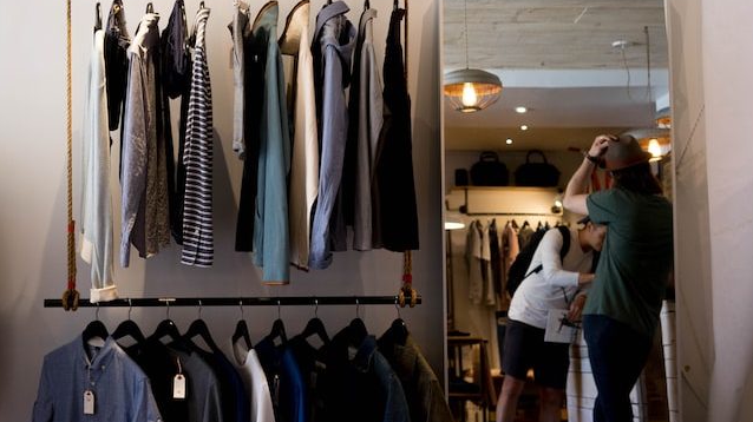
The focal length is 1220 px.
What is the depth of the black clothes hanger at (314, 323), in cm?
405.9
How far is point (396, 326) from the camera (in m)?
3.973
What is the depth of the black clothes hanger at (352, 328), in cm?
407.4
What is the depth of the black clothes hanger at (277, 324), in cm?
404.7
